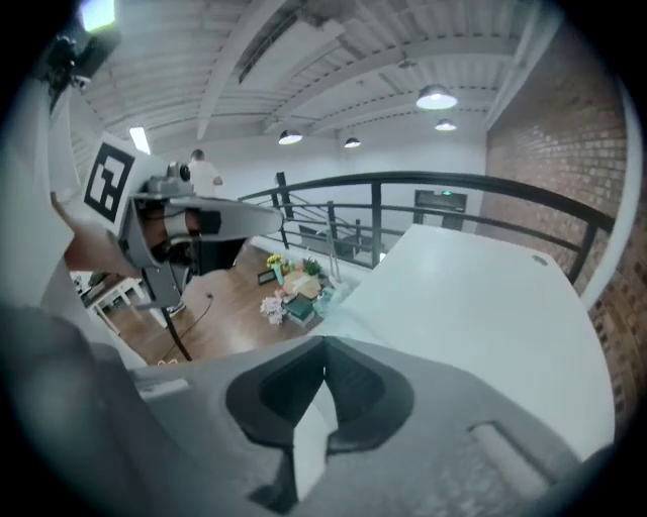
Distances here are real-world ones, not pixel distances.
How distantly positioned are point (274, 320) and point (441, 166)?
603.7 centimetres

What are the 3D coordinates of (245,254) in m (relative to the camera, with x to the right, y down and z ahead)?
(-1.466, -0.059, 2.614)

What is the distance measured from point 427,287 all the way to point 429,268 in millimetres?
76

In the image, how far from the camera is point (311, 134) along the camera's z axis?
442.8 centimetres

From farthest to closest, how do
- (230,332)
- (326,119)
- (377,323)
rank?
(326,119), (230,332), (377,323)

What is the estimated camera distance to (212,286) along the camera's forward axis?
6.100 feet

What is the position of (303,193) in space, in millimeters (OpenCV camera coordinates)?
(-702, -2098, 4714)

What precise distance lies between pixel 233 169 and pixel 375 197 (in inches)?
157.67

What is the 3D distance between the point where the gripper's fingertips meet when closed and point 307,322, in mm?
1203

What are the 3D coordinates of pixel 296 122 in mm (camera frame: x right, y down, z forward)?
(-886, -4177, 3773)

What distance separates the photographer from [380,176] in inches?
35.05

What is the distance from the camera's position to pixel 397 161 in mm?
4584

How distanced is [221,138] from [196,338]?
4.303 meters

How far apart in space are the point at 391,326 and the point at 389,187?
622.6 cm

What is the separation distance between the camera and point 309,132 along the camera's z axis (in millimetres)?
4361

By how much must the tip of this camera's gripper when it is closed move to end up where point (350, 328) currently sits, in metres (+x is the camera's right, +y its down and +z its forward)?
(0.049, 0.068, 0.140)

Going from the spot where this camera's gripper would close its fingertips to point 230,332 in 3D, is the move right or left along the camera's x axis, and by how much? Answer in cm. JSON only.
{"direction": "left", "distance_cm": 86.1}

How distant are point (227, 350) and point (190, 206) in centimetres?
144.2

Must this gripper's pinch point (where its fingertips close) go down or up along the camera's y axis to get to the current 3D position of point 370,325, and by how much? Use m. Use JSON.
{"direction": "down", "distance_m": 0.062}

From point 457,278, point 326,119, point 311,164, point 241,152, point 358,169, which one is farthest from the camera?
point 358,169

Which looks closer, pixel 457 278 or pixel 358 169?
pixel 457 278

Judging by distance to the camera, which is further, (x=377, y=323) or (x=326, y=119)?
(x=326, y=119)

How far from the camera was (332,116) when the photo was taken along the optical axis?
146.08 inches

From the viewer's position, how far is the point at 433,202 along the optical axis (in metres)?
4.852

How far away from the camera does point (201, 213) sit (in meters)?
0.099

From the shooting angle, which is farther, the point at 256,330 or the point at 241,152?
the point at 241,152

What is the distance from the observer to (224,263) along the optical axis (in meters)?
0.172
